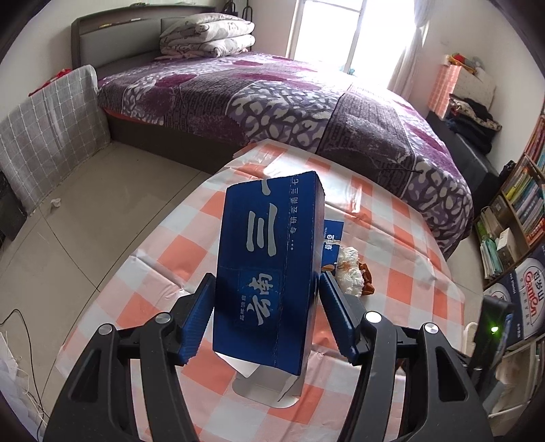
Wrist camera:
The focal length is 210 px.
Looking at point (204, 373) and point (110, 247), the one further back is point (110, 247).
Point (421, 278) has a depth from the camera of 31 cm.
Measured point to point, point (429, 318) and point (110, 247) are 84 cm apart.
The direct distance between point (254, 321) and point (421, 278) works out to 36 cm.
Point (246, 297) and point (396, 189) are 53 cm apart.
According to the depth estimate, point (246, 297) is 11 cm from the camera.
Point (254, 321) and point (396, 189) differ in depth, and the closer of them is point (254, 321).
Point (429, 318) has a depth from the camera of 26 cm.
